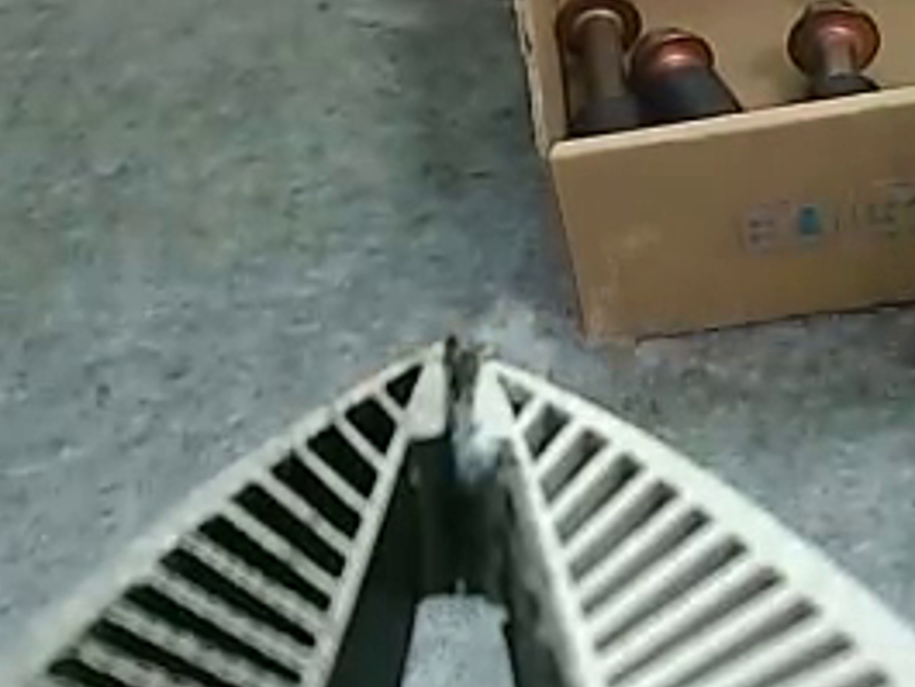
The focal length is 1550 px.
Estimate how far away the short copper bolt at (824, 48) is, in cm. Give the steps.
Actual span ≈ 2.0 cm
Opposite edges: (788, 48), (878, 48)
Span in the image = 878 − 788 = 90 px
Distance from the camera = focal length × actual span ÷ span in the image = 1550 × 2.0 ÷ 90 = 34.4 cm
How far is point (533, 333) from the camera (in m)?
0.318
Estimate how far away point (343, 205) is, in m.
0.360
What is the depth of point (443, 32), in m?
0.411
